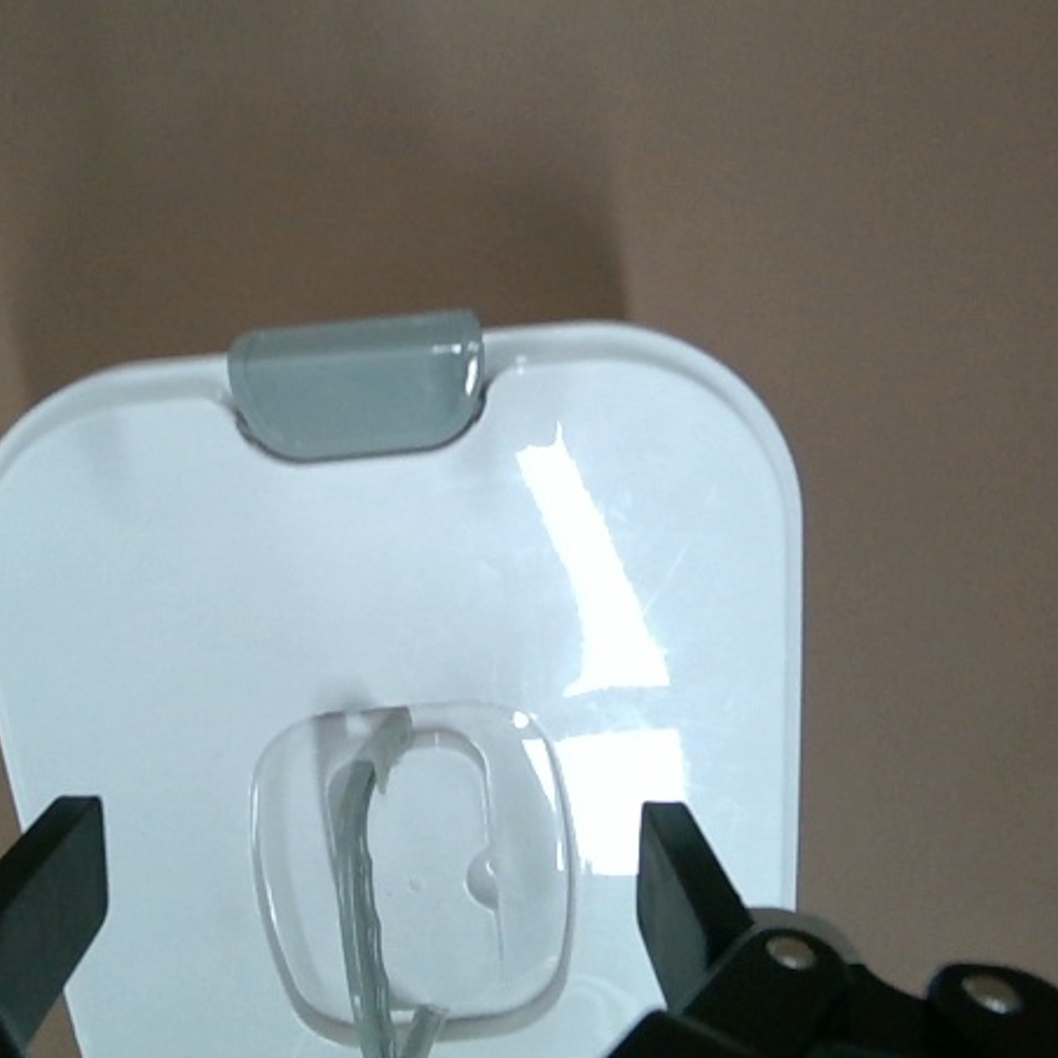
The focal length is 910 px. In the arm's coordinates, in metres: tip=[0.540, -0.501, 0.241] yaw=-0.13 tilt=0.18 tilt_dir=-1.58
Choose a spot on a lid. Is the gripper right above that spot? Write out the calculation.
Lid: at (382, 682)
Spot straight below the gripper: (384, 636)
Offset right in the image ≈ -0.001 m
Offset up in the image ≈ -0.015 m
Image right, in the arm's axes = (cos(yaw), sin(yaw)) = (cos(-0.13), sin(-0.13)) = (0.992, -0.130)
Image up, in the arm's axes = (-sin(yaw), cos(yaw)) = (0.130, 0.992)
Move = offset right * image right + offset up * image up = -0.001 * (0.992, -0.130) + (-0.015) * (0.130, 0.992) = (-0.003, -0.015) m
Target = tip + move = (0.540, -0.501) + (-0.003, -0.015) = (0.537, -0.516) m
Distance to move = sqrt((-0.003)^2 + (-0.015)^2) = 0.015 m
Lined up (within 0.02 m)? 0.015 < 0.02, so yes
